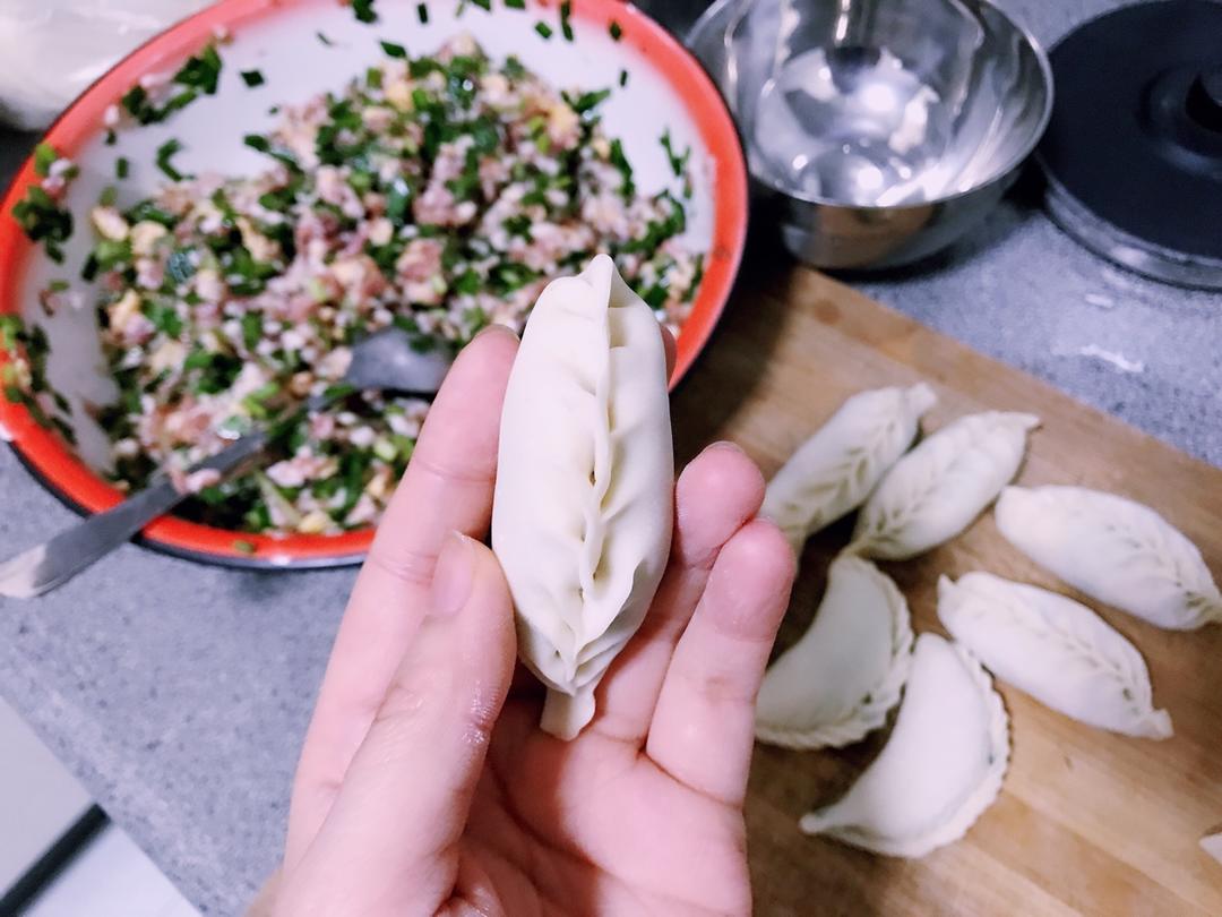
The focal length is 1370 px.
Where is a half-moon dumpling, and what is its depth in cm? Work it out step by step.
Location: (584, 483)
Edge pixels: (569, 736), (599, 256)
Size in the image = sqrt((599 - 569)**2 + (736 - 256)**2) = 481 px
Physical size ~ 8.0 cm
Depth = focal length * physical size / size in the image = 1370 * 8.0 / 481 = 22.8 cm
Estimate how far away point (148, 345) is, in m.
0.330
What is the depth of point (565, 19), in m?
0.334
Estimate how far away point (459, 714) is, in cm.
20.6
